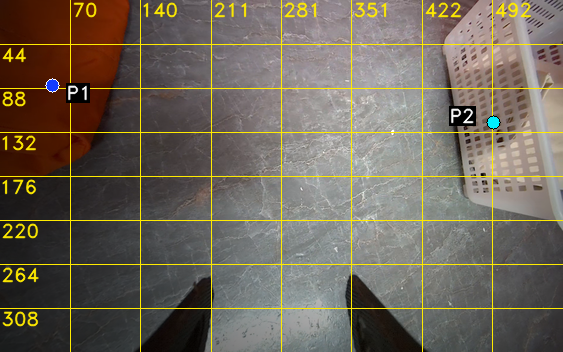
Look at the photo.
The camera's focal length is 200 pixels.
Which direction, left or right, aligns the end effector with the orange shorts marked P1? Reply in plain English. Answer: Left, as far as I can tell.
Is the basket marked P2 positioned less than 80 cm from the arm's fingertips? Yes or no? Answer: Yes
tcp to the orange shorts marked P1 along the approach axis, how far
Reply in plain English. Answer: Roughly 10.4 cm ahead of the tips.
